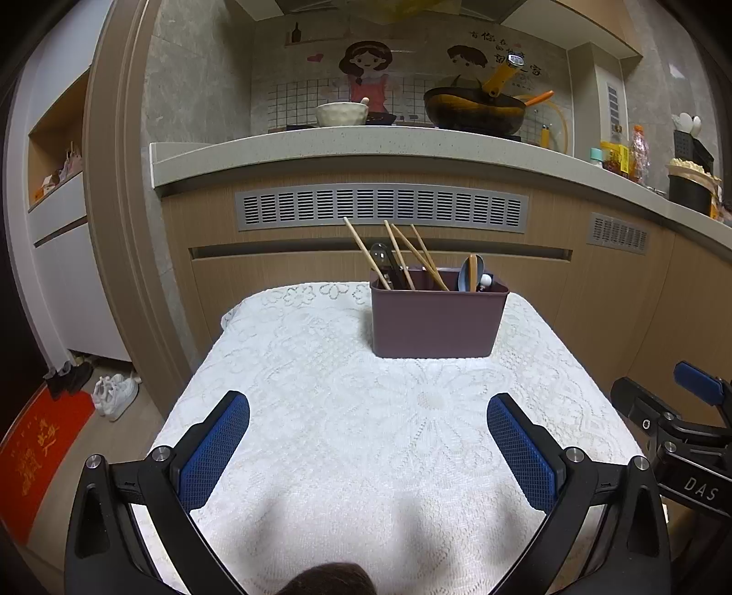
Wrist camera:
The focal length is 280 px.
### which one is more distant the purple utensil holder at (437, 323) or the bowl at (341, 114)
The bowl, I'd say.

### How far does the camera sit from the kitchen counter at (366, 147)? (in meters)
The kitchen counter at (366, 147) sits about 0.433 meters away.

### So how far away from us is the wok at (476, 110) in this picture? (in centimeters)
Somewhere near 54.0 centimeters.

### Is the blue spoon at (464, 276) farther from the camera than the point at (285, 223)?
No

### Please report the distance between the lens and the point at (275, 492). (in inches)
The depth is 8.4 inches.

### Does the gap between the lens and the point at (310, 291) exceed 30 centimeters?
Yes

